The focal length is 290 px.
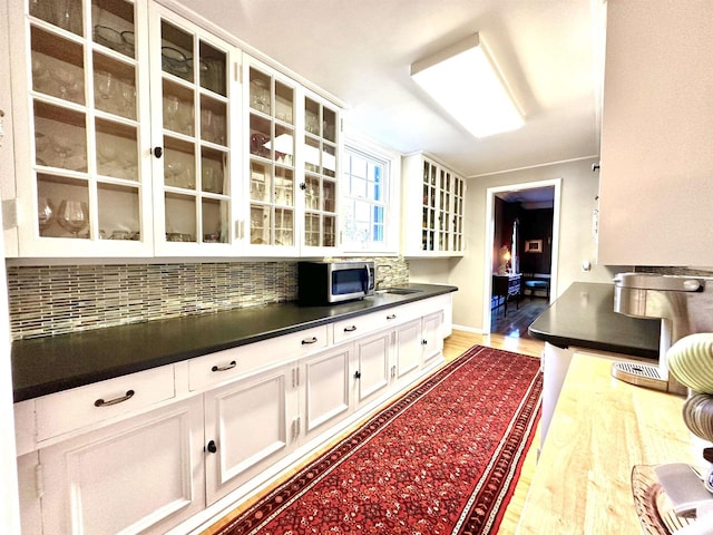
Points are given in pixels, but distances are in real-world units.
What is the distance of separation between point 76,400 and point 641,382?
5.71 ft

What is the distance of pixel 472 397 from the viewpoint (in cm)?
236

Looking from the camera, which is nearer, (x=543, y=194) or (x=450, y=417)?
(x=450, y=417)

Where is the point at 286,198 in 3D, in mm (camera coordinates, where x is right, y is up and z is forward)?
(-442, 435, 1846)

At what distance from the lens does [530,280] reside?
810 cm

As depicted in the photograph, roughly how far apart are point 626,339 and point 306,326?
1411 mm

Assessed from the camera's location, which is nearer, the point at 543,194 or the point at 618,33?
the point at 618,33

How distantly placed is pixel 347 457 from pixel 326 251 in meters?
1.29

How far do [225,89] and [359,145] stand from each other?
1.53 metres

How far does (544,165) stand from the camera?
374cm

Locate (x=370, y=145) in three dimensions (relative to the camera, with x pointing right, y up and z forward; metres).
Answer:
(0.14, 1.23, 2.93)

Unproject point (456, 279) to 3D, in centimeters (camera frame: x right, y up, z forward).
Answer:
(155, -18, 452)

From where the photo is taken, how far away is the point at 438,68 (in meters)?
1.65

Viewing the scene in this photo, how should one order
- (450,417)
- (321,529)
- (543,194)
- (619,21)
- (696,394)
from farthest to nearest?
(543,194), (450,417), (321,529), (619,21), (696,394)

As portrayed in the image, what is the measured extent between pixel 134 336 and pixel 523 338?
4347 millimetres

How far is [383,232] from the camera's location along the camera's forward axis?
3316 millimetres

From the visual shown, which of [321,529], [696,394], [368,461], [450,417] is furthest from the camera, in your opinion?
[450,417]

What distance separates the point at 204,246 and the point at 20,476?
96 cm

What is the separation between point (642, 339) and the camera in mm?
1178

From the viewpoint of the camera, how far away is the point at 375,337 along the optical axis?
215 centimetres

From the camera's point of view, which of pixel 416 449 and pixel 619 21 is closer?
pixel 619 21

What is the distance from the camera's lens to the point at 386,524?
4.13 ft

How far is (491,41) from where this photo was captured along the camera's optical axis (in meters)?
1.53
